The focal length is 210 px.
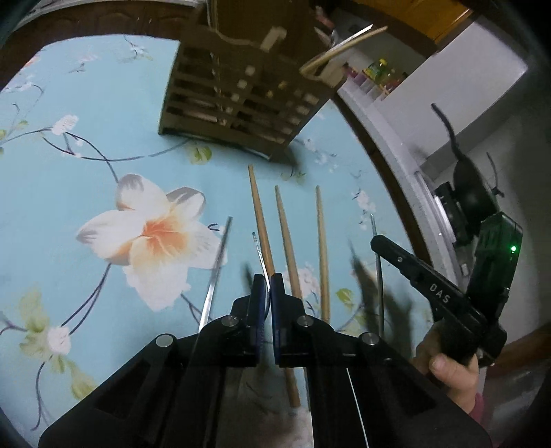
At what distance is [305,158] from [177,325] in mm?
259

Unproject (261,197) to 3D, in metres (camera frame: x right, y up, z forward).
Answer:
(-0.004, 0.028, 0.210)

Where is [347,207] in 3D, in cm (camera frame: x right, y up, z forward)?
(11.8, 2.7, 28.6)

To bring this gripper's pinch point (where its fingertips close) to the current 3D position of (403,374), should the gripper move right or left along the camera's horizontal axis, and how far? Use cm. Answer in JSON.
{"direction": "right", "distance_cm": 4.1}

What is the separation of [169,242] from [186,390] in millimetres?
121

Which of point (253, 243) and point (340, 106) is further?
point (340, 106)

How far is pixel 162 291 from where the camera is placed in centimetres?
12.7

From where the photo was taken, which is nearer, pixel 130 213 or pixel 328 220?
pixel 130 213

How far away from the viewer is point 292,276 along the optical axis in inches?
7.34

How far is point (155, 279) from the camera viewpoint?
12.8 centimetres

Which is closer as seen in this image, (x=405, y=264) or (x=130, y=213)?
(x=130, y=213)

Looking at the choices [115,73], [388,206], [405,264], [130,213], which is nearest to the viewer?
[130,213]

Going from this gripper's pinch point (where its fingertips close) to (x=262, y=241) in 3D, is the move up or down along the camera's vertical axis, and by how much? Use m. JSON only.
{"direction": "up", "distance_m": 0.021}

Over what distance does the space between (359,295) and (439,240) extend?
32.1cm

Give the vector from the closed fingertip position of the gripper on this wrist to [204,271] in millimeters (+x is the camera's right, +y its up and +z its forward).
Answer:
(-44, 2, 18)

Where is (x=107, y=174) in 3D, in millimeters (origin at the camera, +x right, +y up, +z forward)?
(-130, 43, 137)

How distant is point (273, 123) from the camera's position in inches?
7.84

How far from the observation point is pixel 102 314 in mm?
97

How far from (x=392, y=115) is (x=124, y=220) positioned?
0.956m

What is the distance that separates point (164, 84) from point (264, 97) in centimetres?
16.4

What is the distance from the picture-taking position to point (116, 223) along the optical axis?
0.128 metres

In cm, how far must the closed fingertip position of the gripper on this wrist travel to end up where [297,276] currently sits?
6.7

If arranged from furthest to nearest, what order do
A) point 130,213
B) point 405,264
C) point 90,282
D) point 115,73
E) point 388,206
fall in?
point 388,206 → point 115,73 → point 405,264 → point 130,213 → point 90,282

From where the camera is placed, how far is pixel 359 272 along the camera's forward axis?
0.782ft

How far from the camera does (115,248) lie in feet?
0.396

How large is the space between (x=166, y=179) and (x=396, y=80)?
1.251 m

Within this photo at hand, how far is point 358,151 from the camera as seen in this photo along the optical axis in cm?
42.7
